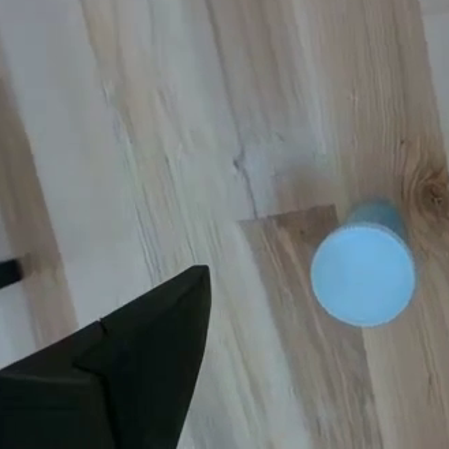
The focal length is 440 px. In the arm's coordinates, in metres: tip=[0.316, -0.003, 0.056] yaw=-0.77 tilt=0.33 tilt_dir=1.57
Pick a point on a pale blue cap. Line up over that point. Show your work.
Pale blue cap: at (362, 274)
Where the gripper would land: (333, 282)
Offset right in the picture ≈ 0.007 m
Offset up in the picture ≈ 0.003 m
Picture right, in the arm's axes = (cos(yaw), sin(yaw)) = (cos(-0.77), sin(-0.77)) = (0.718, -0.696)
Picture up, in the arm's axes = (-sin(yaw), cos(yaw)) = (0.696, 0.718)
Move = offset right · picture right + offset up · picture up = 0.007 · (0.718, -0.696) + 0.003 · (0.696, 0.718) = (0.007, -0.003) m
New position = tip + move = (0.316, -0.003) + (0.007, -0.003) = (0.323, -0.006) m
Distance to move = √(0.007² + (-0.003)²) = 0.008 m
Lined up before moving (within 0.02 m)? 0.008 < 0.02, so yes
